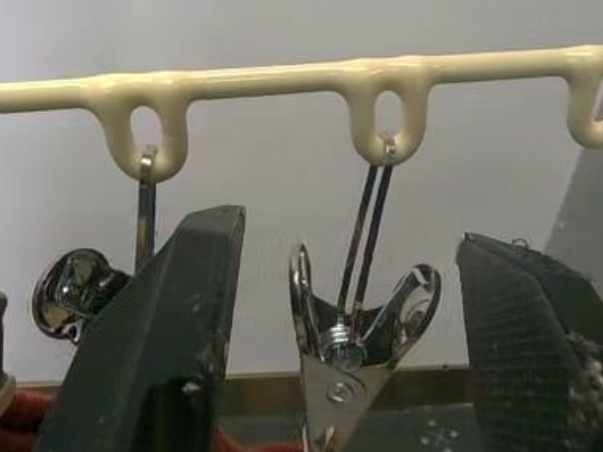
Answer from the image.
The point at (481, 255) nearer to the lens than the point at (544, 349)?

nope

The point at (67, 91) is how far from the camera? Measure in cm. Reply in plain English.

The distance from the camera to the point at (67, 91) is 11.8 cm.

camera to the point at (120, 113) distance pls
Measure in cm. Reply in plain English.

In camera coordinates, the point at (120, 113) has a depth of 12.2 cm.

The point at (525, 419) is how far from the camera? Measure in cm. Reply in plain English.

The point at (525, 419) lies at roughly 7.8 cm from the camera.

